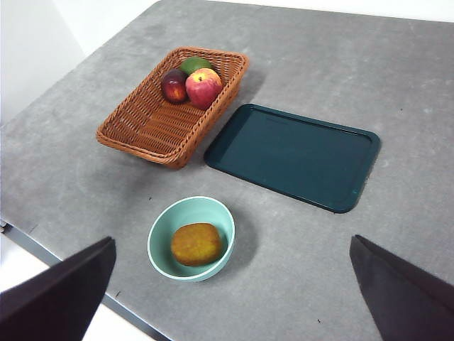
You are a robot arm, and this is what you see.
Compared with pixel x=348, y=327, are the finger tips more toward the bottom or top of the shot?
Top.
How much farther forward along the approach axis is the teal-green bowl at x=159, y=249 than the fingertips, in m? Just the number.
0.265
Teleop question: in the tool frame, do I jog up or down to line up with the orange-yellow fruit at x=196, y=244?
down
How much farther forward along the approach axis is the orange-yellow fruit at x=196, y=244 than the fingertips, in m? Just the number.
0.259
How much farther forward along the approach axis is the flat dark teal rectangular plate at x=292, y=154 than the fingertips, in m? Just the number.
0.408
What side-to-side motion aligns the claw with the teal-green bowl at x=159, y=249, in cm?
left: 10.0
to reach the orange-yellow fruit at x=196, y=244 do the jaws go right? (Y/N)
N.
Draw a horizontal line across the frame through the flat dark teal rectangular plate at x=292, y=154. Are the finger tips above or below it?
Below.
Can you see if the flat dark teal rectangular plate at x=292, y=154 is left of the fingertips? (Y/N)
N.
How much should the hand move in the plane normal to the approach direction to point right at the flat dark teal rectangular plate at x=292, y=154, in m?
right: 0.101; down: 0.100
